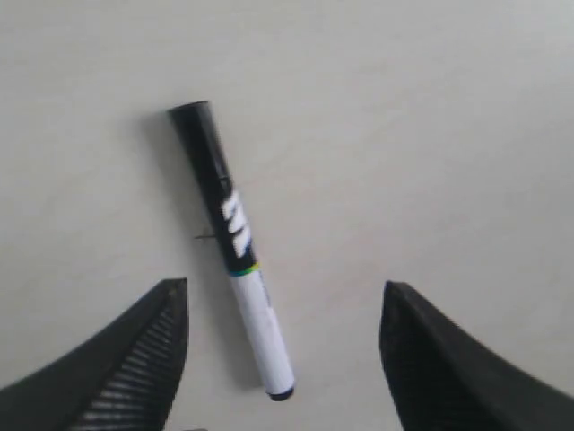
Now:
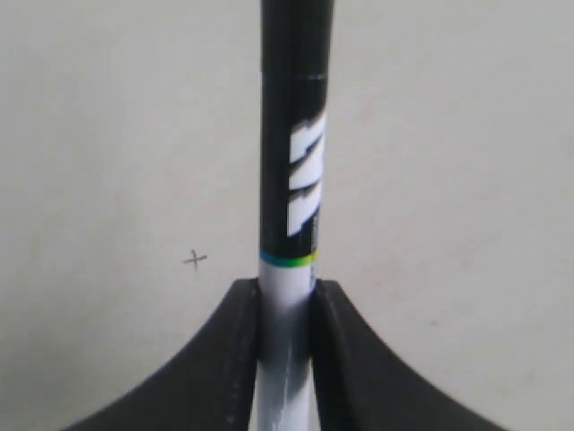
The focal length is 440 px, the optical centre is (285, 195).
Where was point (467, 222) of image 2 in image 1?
[425, 241]
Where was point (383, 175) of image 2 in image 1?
[372, 192]
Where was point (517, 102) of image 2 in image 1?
[478, 156]
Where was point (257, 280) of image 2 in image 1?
on the gripper
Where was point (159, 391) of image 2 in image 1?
on the gripper
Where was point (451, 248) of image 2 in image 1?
[409, 260]
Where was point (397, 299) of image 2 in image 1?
[359, 295]
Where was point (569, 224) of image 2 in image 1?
[495, 254]
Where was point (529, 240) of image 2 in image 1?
[465, 262]
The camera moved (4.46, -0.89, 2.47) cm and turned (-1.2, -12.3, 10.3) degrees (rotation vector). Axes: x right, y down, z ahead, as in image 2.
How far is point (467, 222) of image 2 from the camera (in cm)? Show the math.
Match in image 1: (425, 241)
Lens distortion: small
With the camera's turn undone = (425, 241) rotated by (1.2, 12.3, -10.3) degrees = (544, 199)
Parallax in x = 544 - 467 = 77 px
Pixels from centre = 544 - 285 = 259 px
Depth = (focal length * move right - pixels from centre * move ahead) / parallax = (440 * 4.46 - 259 * 2.47) / 77 = (1962.4 - 639.73) / 77 = 1322.67 / 77 = 17.2 cm
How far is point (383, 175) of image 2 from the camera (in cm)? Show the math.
Match in image 1: (372, 192)
Lens distortion: small
With the camera's turn undone = (372, 192) rotated by (1.2, 12.3, -10.3) degrees = (473, 157)
Parallax in x = 473 - 383 = 90 px
Pixels from centre = 473 - 285 = 188 px
Depth = (focal length * move right - pixels from centre * move ahead) / parallax = (440 * 4.46 - 188 * 2.47) / 90 = (1962.4 - 464.36) / 90 = 1498.04 / 90 = 16.6 cm
